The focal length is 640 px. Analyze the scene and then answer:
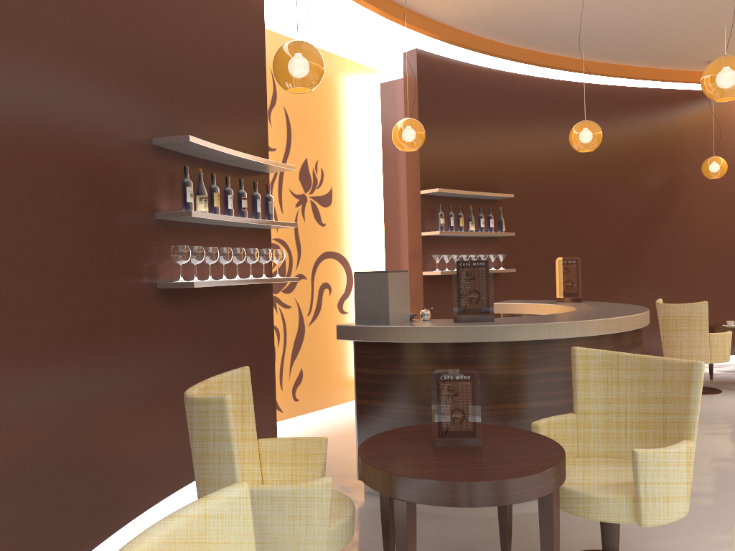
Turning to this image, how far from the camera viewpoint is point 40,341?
110 inches

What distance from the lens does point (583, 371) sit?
130 inches

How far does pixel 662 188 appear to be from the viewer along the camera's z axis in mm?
8664

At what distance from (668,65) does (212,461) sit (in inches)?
324

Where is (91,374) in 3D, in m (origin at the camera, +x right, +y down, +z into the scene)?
(-1.38, 0.49, 3.19)

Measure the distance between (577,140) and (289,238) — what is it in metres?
2.88

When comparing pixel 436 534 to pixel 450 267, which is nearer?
pixel 436 534

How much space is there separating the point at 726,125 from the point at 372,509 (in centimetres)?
790

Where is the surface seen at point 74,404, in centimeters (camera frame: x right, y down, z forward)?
(-140, 62, 304)

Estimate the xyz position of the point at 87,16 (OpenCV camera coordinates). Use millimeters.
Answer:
(-1425, -1316, 3236)

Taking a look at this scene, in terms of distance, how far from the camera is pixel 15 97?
8.73 feet

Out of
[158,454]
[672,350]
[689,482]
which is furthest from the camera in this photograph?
[672,350]

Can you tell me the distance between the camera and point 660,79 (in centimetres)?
845

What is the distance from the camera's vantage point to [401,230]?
7.91 metres

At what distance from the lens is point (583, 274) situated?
827cm

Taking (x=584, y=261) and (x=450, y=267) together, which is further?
(x=584, y=261)

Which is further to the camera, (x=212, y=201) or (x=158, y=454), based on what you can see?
(x=212, y=201)

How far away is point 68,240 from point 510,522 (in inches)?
98.4

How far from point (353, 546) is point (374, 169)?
4868 mm

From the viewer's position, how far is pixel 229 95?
4650 mm

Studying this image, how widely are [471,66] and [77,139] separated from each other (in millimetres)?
5304

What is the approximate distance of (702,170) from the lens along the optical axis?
824cm

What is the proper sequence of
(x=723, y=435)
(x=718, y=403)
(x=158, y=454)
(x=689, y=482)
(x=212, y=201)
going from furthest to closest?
(x=718, y=403), (x=723, y=435), (x=212, y=201), (x=158, y=454), (x=689, y=482)
